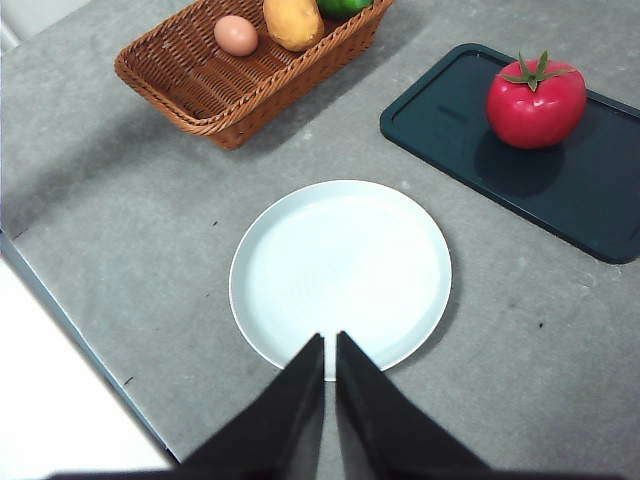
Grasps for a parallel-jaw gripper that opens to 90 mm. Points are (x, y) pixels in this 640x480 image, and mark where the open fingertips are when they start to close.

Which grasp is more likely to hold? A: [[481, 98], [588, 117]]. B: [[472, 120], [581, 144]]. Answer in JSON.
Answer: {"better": "A", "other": "slips"}

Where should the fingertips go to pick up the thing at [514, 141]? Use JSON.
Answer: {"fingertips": [[481, 97], [588, 116]]}

